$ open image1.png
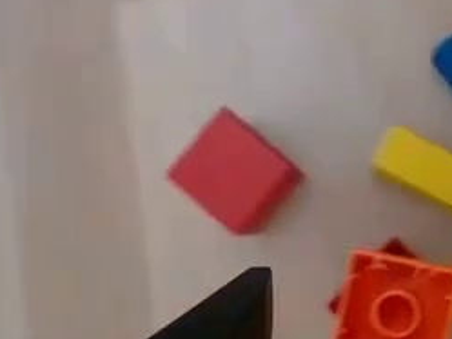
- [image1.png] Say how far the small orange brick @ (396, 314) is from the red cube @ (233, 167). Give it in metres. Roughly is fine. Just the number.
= 0.07
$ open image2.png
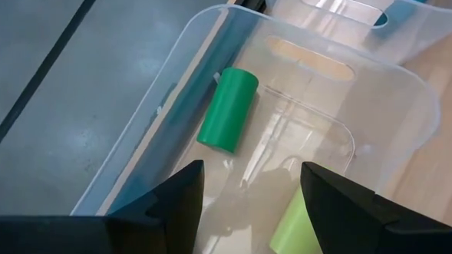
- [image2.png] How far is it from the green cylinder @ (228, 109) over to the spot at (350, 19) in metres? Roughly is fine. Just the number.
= 0.14
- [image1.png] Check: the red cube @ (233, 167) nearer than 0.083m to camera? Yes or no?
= No
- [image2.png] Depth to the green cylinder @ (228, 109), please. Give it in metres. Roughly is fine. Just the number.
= 0.19
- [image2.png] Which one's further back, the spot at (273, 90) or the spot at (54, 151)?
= spot at (54, 151)
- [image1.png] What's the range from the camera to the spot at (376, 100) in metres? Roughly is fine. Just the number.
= 0.21
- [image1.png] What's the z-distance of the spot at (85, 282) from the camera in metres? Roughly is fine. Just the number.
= 0.23
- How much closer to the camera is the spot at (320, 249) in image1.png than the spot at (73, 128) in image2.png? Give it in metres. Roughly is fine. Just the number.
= 1.07
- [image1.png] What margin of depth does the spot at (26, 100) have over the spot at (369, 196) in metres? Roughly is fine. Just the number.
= 0.03
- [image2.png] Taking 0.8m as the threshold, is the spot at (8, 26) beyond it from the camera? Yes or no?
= Yes
